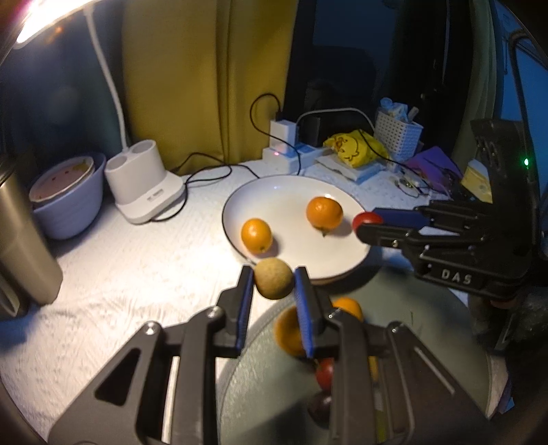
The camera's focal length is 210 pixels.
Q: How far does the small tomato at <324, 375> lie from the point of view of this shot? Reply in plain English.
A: The depth is 114 mm.
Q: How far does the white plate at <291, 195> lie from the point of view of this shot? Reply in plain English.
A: The depth is 297 mm.
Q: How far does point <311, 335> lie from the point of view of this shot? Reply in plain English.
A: The depth is 67 mm.
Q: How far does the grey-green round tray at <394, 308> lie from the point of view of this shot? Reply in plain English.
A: The depth is 177 mm.
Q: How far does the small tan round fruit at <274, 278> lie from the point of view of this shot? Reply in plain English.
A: The depth is 110 mm.
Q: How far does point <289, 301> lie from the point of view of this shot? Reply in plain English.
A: The depth is 184 mm.
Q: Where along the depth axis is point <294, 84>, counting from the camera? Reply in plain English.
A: It's about 378 mm away.
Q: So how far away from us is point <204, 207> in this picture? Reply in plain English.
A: I'd say 282 mm.
